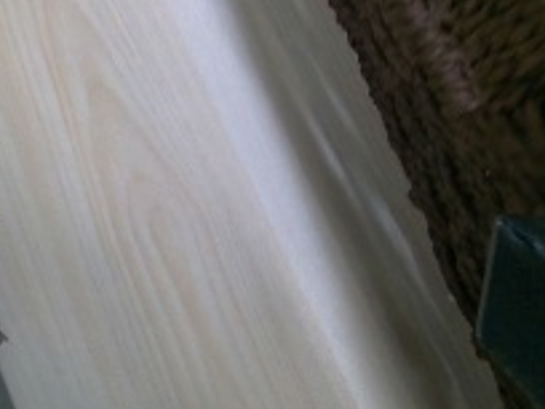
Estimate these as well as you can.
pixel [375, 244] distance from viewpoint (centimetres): 20.5
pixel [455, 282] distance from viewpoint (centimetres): 19.7
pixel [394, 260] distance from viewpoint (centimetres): 20.5
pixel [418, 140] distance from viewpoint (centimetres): 18.3
